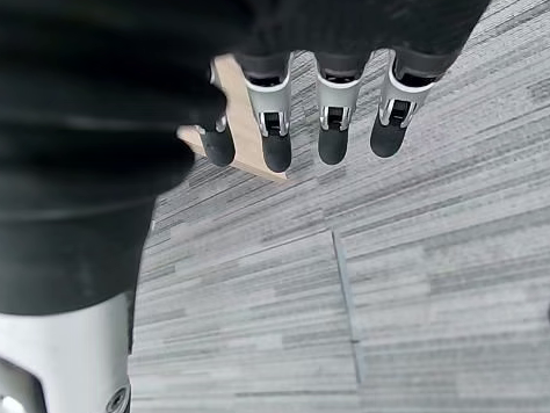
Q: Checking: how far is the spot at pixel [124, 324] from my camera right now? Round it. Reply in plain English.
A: 3 in from the camera.
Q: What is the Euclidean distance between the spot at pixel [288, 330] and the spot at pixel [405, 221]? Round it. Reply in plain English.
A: roughly 13 in
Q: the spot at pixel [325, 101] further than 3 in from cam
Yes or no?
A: Yes
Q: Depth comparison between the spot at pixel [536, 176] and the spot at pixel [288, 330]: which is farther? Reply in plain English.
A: the spot at pixel [288, 330]
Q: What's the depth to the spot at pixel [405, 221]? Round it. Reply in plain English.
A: The camera is 25 in from the spot at pixel [405, 221].
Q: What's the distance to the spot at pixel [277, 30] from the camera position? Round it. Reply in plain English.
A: Around 3 in.
